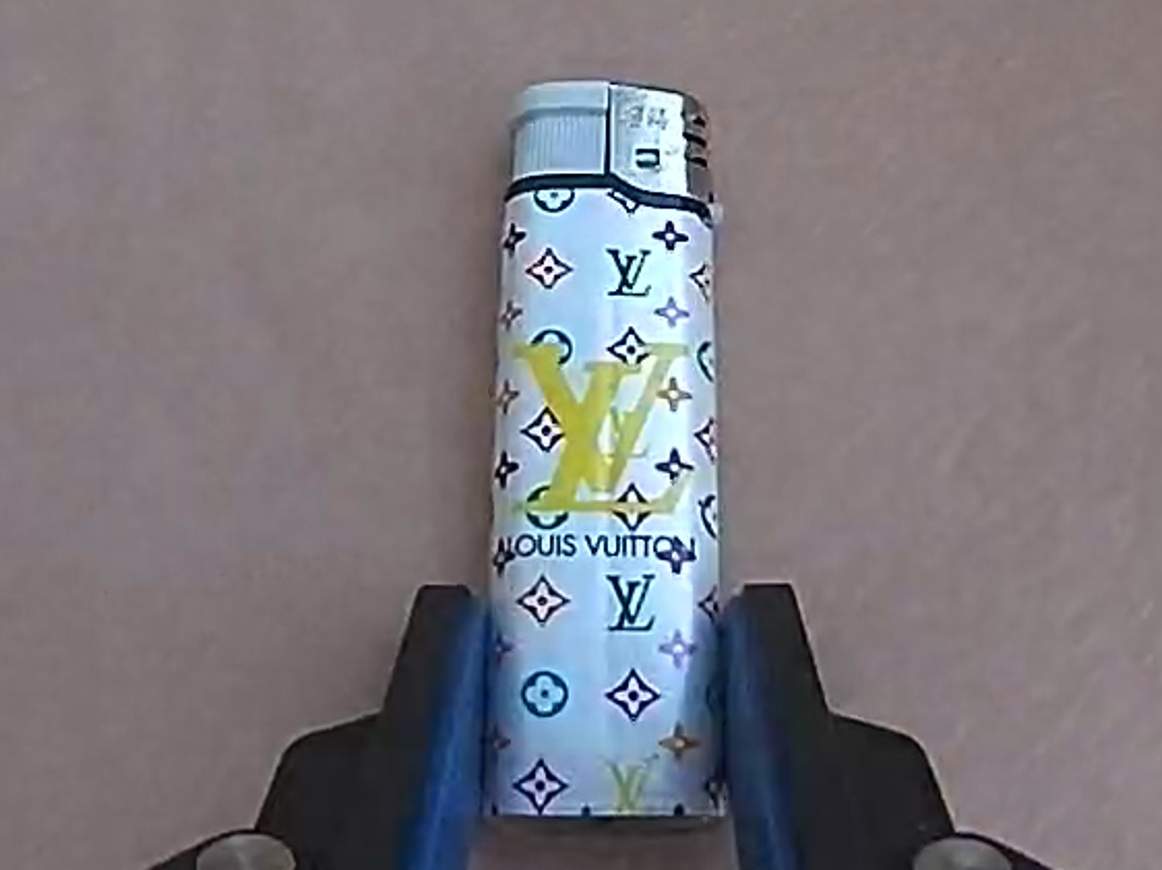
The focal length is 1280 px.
Operator: The white lighter remains still. In the picture, must the pink table cover at (182,25) travel down or up to get to it?
Robot: down
Operator: Pretend the robot grabs the white lighter and brings it to the pink table cover at (182,25). Does the gripper carry it left or right in the frame?
Robot: left
Operator: Looking at the gripper camera image, is the white lighter wider than 4 centimeters? (yes/no)
Robot: No.
